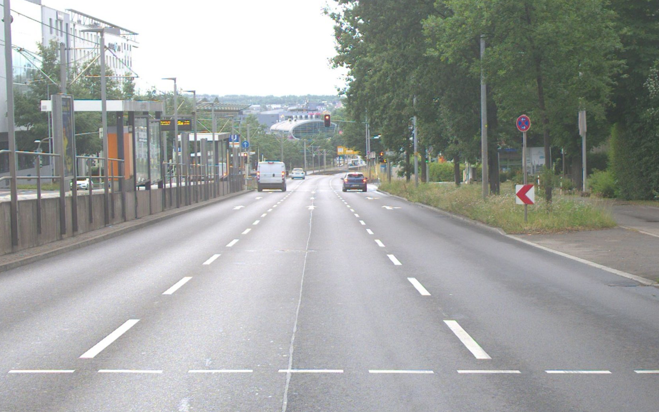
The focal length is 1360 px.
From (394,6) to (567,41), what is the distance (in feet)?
36.8

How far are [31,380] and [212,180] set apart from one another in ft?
178

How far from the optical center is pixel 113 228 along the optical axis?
34.1 m

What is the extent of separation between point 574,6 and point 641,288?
19515 mm

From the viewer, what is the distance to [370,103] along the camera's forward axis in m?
79.4

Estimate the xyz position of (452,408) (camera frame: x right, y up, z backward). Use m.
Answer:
(0.83, -1.35, -9.12)

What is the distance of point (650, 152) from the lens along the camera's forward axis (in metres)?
50.2

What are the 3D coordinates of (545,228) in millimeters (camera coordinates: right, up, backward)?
(5470, -564, -34377)

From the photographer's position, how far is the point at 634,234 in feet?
109

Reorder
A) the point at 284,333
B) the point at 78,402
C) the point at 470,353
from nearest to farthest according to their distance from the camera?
the point at 78,402, the point at 470,353, the point at 284,333

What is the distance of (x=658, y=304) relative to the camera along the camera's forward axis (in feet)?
53.7

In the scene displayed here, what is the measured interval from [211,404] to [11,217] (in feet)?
50.7

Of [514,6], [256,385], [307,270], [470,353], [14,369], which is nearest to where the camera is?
[256,385]

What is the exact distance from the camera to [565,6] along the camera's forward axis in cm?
3687

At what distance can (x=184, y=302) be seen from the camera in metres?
16.3

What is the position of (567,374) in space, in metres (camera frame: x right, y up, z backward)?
(1.86, -1.31, -10.62)

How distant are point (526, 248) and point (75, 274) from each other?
428 inches

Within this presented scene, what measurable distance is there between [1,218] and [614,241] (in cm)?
1389

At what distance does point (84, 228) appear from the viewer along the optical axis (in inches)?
1209

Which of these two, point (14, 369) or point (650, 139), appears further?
point (650, 139)

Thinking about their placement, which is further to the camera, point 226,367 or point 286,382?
point 226,367

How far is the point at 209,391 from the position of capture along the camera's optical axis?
9.74m

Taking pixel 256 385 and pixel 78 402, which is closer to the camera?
pixel 78 402
